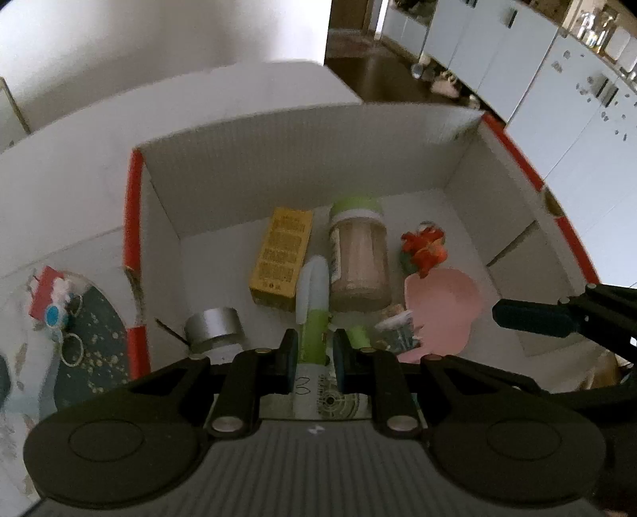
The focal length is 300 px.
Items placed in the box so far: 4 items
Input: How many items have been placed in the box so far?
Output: 4 items
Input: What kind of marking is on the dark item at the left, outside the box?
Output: Speckles
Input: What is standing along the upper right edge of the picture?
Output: It is a row of white cabinets with dark handles.
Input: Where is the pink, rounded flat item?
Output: It is inside the white box, to the right of the jar.
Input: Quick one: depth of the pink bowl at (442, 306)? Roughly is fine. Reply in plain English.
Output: Somewhere near 21 centimetres.
